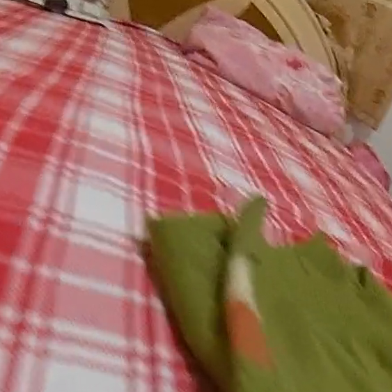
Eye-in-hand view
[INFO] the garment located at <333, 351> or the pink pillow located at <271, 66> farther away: pink pillow
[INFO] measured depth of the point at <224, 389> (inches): 7.7
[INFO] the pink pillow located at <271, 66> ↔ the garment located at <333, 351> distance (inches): 47.8
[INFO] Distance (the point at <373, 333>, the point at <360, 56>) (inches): 69.1
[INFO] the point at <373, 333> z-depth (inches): 13.0
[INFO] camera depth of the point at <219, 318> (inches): 9.0
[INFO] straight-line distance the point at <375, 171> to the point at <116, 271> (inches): 67.6
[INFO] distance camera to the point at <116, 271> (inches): 9.9
